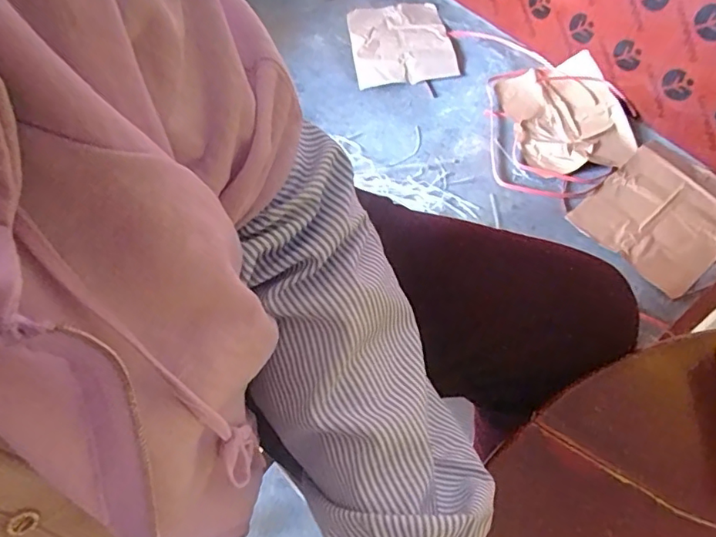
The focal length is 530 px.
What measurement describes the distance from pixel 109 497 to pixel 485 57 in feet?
4.896

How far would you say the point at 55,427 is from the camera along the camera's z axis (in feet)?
0.607

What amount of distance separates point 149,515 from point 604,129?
4.361 feet

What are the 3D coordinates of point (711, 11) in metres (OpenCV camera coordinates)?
(0.691, -0.501, 1.031)

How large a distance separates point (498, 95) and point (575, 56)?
229 millimetres

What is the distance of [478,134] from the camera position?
4.199 feet

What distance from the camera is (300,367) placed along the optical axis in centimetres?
30.0

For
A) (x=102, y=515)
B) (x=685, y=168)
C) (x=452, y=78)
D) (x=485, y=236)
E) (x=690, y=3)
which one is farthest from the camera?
(x=452, y=78)

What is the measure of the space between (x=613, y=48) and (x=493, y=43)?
0.330 metres

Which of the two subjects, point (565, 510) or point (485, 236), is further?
point (485, 236)

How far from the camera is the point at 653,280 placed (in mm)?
1060

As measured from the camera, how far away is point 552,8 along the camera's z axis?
4.360 ft

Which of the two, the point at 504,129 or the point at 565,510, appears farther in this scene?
the point at 504,129

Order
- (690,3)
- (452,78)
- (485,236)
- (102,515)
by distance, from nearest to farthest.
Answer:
(102,515) → (485,236) → (690,3) → (452,78)

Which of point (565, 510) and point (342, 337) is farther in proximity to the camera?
point (565, 510)

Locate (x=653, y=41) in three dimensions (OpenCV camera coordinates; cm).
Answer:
(65.9, -50.4, 117.5)

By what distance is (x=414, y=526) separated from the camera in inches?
10.72

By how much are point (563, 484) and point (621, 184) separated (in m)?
0.983

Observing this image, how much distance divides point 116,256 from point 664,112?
1.367 metres

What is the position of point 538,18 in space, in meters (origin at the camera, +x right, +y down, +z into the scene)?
(0.472, -0.652, 1.382)

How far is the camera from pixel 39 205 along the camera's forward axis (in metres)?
0.170

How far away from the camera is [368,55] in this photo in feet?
4.770

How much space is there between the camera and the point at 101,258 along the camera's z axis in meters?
0.187
